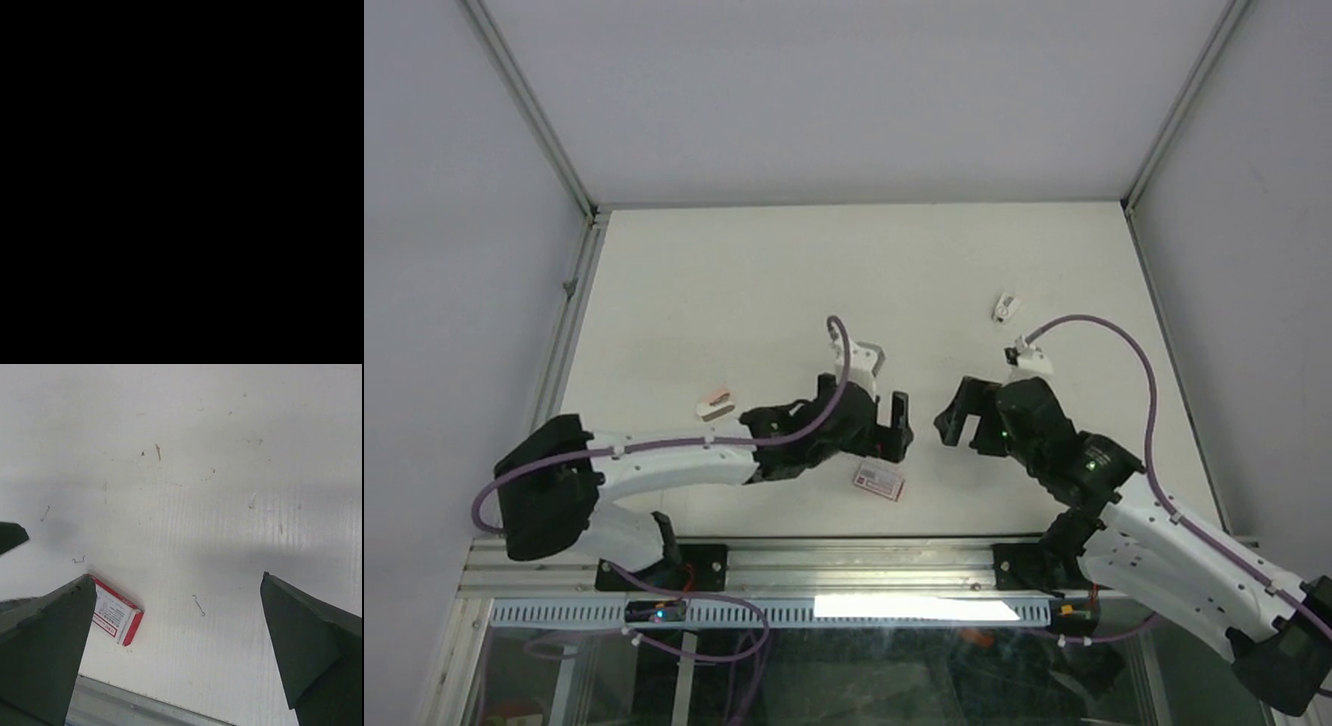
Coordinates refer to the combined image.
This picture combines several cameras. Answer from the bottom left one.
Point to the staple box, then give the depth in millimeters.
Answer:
[117,622], 275 millimeters

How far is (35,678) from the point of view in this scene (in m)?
0.087

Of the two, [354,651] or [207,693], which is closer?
[354,651]

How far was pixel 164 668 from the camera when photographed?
27.3 cm

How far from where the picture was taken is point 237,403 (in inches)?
9.19

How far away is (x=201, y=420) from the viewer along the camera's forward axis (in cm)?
24.7

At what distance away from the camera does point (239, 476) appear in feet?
0.773

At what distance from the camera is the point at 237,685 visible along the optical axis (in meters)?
0.244

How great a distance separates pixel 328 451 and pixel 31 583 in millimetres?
331

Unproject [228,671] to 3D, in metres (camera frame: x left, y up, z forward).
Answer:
(-0.040, -0.108, 0.247)

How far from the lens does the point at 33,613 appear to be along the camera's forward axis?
0.303ft

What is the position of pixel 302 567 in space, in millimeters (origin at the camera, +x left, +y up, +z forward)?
(-91, -17, 219)

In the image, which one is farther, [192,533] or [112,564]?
[112,564]

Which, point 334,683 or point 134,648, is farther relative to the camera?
point 134,648

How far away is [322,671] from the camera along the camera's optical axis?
0.087 meters

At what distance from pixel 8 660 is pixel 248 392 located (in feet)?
0.776

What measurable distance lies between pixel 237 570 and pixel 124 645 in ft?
0.427

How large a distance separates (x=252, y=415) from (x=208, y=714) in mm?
254
